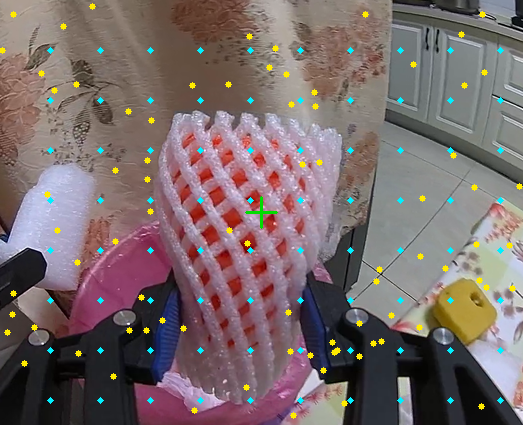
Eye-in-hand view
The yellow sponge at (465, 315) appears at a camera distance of 23.2 centimeters.
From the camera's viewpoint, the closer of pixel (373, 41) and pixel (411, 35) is pixel (373, 41).
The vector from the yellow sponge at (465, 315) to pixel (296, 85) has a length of 32.3 centimeters.
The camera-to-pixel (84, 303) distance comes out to 25.5 centimeters.
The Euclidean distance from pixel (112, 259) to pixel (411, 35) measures 174.2 centimeters.
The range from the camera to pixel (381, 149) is 158.1 centimeters.
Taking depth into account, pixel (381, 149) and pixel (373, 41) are 128.0 centimeters apart.
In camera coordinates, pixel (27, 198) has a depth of 14.9 centimeters.
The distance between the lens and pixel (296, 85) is 34.1 centimeters.
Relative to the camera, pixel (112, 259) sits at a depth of 30.0 centimeters.
